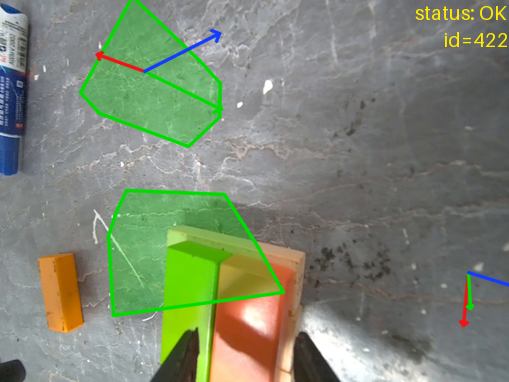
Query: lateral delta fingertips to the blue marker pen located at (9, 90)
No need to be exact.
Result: 20 centimetres left, more or less.
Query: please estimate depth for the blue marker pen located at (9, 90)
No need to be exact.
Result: Roughly 20 centimetres.
